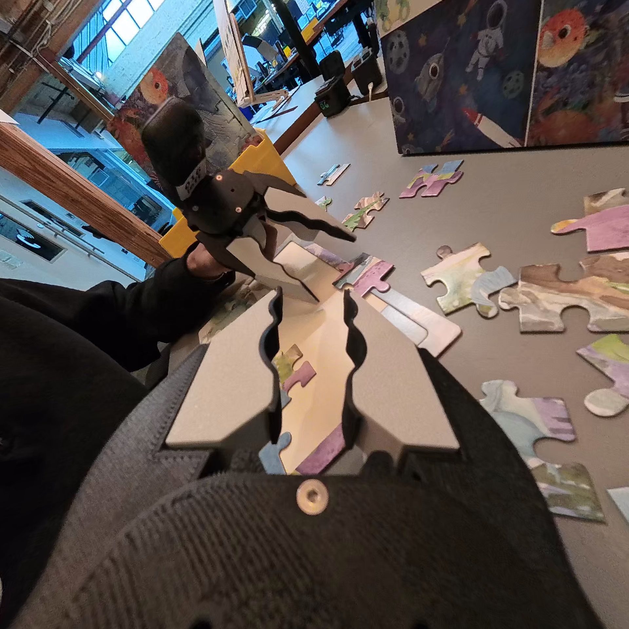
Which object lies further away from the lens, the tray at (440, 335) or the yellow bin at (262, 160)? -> Probably the yellow bin.
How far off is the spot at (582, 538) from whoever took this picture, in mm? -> Approximately 97 mm.
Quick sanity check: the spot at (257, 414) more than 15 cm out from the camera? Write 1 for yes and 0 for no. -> 0
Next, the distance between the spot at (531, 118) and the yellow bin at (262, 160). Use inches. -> Around 15.6 in, point to point.
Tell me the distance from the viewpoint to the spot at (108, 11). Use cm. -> It's roughly 446.9 cm from the lens.
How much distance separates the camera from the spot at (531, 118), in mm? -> The spot at (531, 118) sits about 200 mm away.
